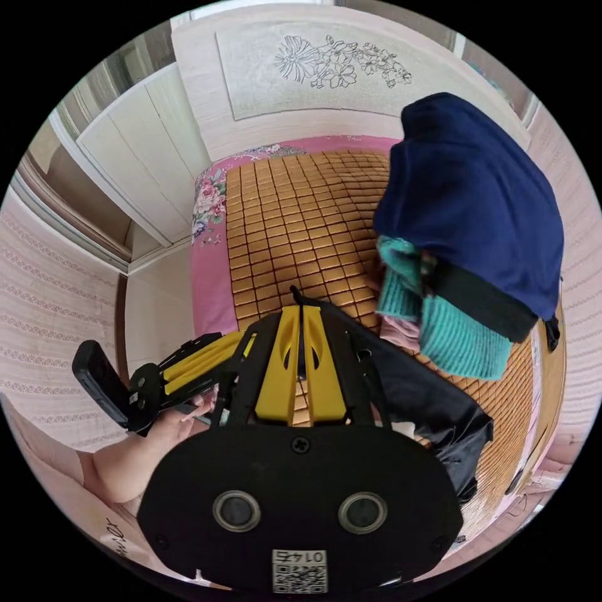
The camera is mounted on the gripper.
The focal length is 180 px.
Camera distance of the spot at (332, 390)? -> 0.066m.
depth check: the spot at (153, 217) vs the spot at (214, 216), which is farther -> The spot at (153, 217).
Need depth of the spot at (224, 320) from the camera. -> 0.325m.
